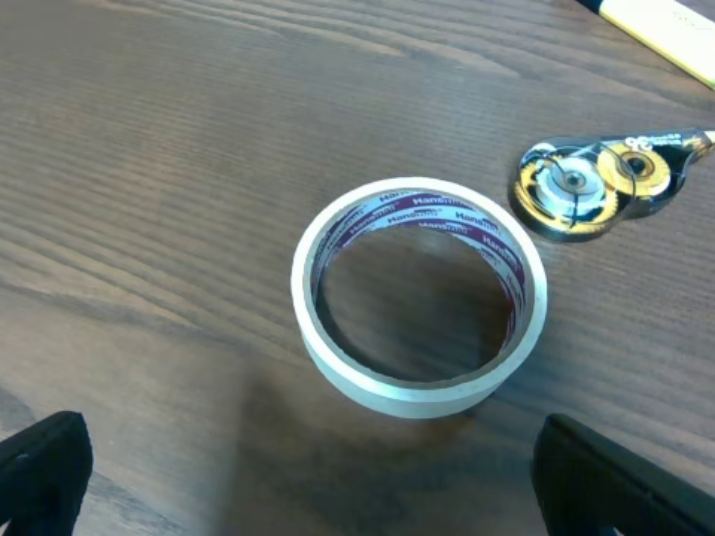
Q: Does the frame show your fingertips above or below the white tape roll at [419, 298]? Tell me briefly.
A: In the frame, the fingertips are below the white tape roll at [419, 298].
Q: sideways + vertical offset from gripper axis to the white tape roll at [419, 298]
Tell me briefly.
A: You'd move 1.8 inches to the right and 1.0 inches down.
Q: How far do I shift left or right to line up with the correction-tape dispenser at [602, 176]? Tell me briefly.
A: My estimate is 4.9 inches to the right.
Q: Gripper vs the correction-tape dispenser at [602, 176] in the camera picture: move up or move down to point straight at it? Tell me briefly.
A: Nudge it up.
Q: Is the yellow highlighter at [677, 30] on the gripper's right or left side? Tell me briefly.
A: For the yellow highlighter at [677, 30], it's right.
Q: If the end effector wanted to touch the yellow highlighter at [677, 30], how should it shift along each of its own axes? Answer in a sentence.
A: Shift 7.3 inches to the right, 2.9 inches up and 7.8 inches forward.
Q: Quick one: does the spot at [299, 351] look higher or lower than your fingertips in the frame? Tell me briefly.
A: In the frame, the spot at [299, 351] appears higher than the fingertips.
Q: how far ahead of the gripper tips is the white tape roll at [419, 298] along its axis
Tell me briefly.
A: Estimated 3.9 inches.
